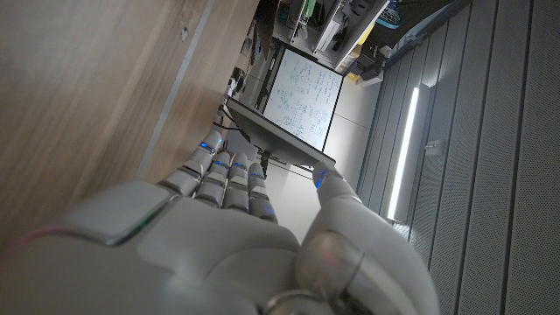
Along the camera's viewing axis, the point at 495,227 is 1.08 m out.
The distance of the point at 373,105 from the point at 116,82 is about 2.78 m.
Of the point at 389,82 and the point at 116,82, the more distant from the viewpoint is the point at 389,82.
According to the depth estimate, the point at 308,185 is 2.35 m from the camera.
